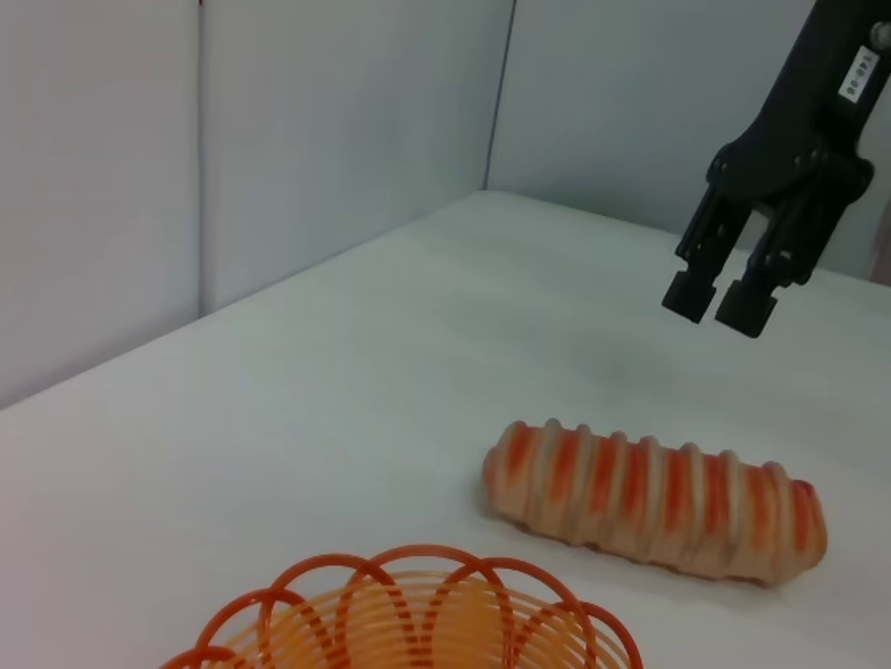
More than 3.7 inches wide: is that true of the loaf at [655, 501]? Reply YES or NO.
=> NO
Give an estimate of the overall length of the loaf at [655, 501]. Answer in inches.
=> 5.6
